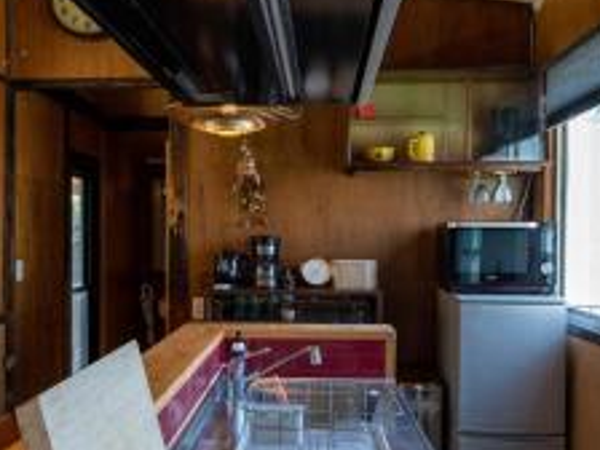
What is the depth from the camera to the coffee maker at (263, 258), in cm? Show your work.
Opposite edges: (265, 234), (265, 289)
True size across the view ≈ 30.6 cm
Size in pixels = 289 − 234 = 55 px
Focal length ≈ 640 px
Depth = focal length × true size ÷ size in pixels = 640 × 30.6 ÷ 55 = 356.1 cm
